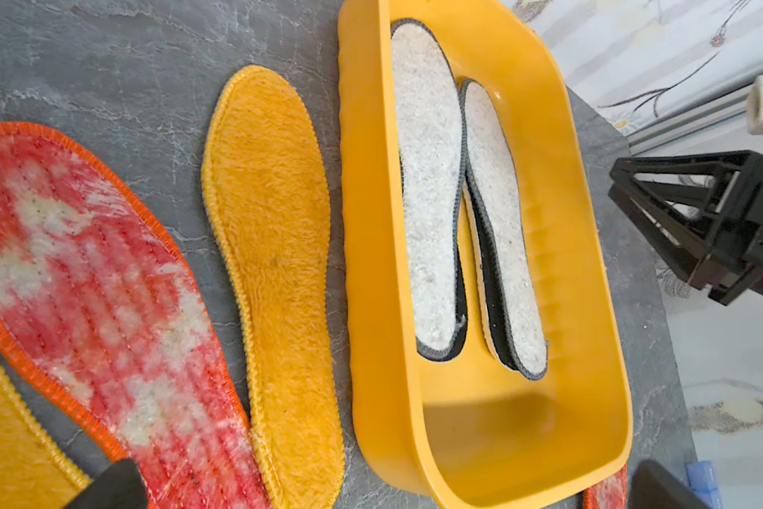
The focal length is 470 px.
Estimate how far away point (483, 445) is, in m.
0.328
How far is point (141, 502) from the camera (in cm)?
9.4
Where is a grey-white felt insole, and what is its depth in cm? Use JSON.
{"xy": [424, 82], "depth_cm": 37.4}
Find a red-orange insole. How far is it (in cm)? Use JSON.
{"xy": [72, 267], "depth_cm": 19.2}
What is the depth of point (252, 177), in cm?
26.2
